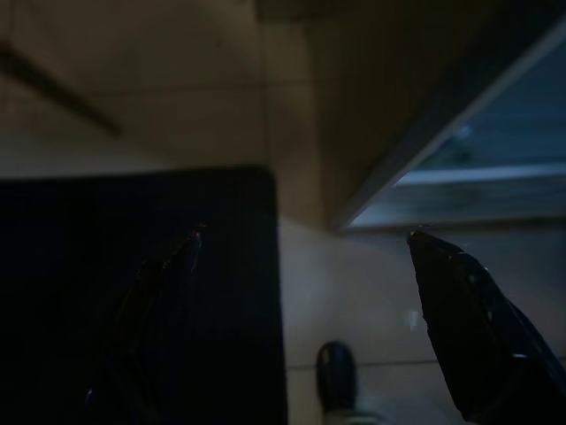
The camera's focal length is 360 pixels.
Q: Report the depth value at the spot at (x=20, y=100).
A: The range from the camera to the spot at (x=20, y=100) is 32.1 inches.
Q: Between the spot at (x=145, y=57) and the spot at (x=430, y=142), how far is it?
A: From the spot at (x=430, y=142) to the spot at (x=145, y=57) it is 31.9 inches.
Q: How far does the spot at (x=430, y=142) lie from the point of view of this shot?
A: In camera coordinates, the spot at (x=430, y=142) has a depth of 8.5 inches.
